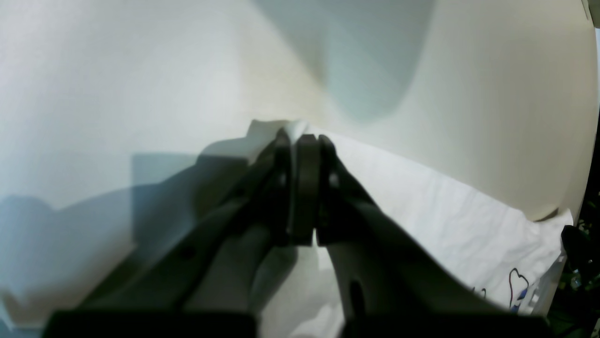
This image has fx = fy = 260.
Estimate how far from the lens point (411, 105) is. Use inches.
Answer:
About 6.5 inches.
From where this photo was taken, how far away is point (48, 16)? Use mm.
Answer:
About 70 millimeters.
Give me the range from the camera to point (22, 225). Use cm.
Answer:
About 7.4 centimeters.
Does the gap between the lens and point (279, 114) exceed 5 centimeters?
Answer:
Yes.
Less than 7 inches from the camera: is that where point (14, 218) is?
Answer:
Yes.
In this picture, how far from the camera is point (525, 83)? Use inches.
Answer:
About 10.5 inches.
